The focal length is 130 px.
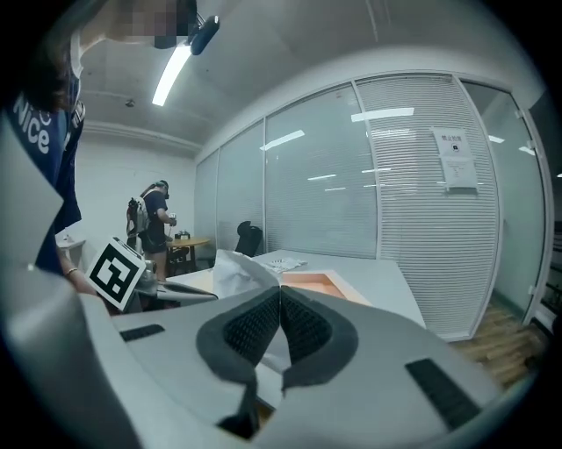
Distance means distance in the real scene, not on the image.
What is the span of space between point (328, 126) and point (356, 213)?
2.695 feet

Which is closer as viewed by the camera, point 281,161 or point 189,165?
point 281,161

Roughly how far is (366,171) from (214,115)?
10.060 ft

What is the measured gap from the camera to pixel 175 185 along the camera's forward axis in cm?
247.3

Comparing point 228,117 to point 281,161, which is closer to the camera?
point 281,161

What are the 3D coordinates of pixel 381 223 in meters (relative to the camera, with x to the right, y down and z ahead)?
(0.719, 0.006, 0.811)

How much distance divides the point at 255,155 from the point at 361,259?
1575 mm

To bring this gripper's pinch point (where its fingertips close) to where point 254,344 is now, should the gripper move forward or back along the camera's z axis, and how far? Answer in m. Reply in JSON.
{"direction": "back", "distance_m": 0.039}

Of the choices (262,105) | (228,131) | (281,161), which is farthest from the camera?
(228,131)

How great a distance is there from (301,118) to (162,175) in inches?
118.49

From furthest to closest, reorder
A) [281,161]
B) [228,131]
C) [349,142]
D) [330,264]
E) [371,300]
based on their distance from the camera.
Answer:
[228,131] → [281,161] → [349,142] → [330,264] → [371,300]

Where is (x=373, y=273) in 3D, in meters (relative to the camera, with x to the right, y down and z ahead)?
(0.500, 0.274, 0.602)

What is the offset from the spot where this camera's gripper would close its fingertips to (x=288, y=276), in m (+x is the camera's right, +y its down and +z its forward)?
(0.043, 0.191, 0.461)

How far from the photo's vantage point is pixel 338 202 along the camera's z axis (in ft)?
3.294

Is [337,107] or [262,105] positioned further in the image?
[262,105]

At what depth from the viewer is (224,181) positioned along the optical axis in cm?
195.4

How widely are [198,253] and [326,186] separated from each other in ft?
9.517

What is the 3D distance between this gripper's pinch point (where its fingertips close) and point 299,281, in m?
0.518

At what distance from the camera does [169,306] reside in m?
0.125

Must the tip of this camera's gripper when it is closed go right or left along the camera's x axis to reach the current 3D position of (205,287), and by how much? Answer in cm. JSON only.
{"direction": "left", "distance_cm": 32.6}

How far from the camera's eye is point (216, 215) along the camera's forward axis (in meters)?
2.094

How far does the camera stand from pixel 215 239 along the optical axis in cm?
211.9

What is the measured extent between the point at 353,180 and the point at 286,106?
1.198 metres

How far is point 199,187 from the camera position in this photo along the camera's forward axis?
2.582m

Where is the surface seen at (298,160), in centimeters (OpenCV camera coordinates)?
(17.0, -59.6, 120.9)

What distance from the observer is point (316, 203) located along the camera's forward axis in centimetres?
111.4

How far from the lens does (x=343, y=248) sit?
98.2cm
